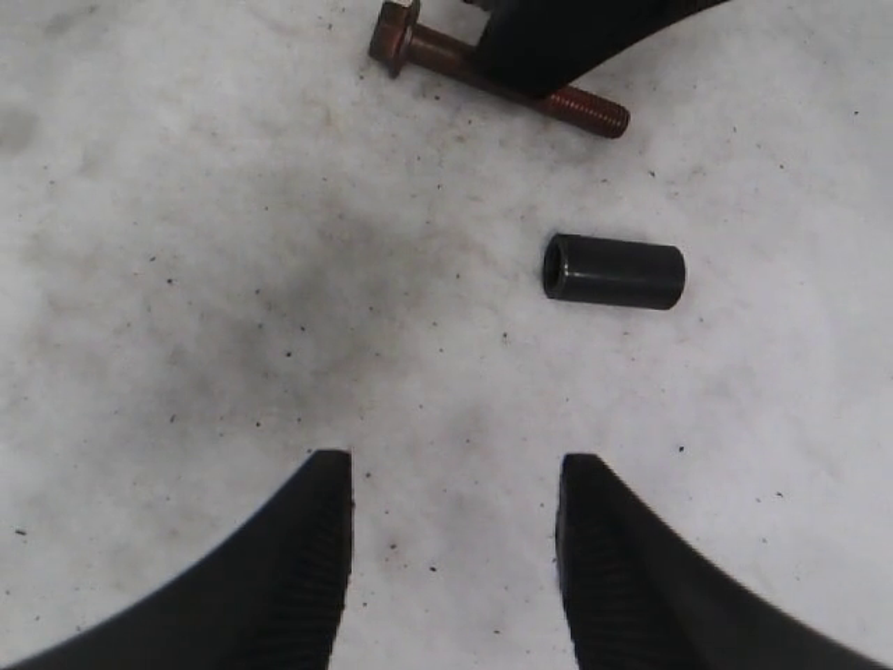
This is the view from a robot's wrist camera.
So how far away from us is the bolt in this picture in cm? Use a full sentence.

From the viewpoint of this photo, the bolt is 17.8 cm away.

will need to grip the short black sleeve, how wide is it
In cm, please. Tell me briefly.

The short black sleeve has a width of 1.7 cm.

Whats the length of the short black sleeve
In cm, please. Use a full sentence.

The overall length of the short black sleeve works out to 3.7 cm.

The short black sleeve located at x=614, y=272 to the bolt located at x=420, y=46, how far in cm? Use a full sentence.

A string stretched from the short black sleeve to the bolt would measure 7.6 cm.

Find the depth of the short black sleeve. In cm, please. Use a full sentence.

The range from the camera to the short black sleeve is 17.7 cm.

